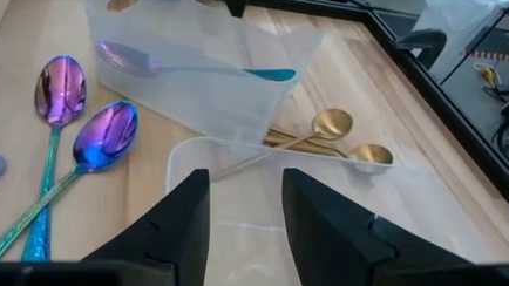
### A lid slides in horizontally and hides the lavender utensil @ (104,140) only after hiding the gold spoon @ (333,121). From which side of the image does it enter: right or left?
Right

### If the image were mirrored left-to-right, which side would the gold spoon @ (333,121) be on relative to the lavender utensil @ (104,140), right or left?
Left

